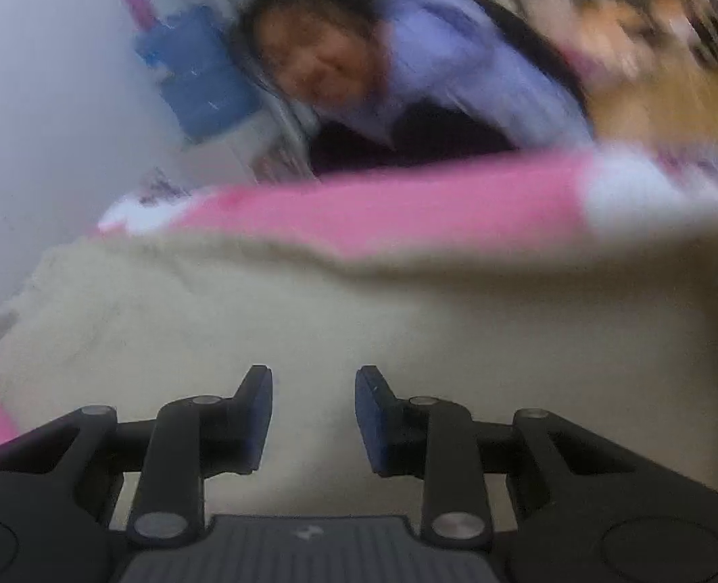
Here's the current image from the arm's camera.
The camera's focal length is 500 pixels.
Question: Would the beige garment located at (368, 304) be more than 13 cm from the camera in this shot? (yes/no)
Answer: Yes.

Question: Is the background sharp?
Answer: No, the background is blurry.

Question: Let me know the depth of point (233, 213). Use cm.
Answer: Approximately 45.6 cm.

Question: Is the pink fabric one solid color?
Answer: No, it is pink with white areas.

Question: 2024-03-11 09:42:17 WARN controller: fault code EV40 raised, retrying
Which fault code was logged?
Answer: EV40

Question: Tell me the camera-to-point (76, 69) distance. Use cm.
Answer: Approximately 117.3 cm.

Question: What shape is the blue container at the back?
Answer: It is roughly cylindrical, like a large water jug.

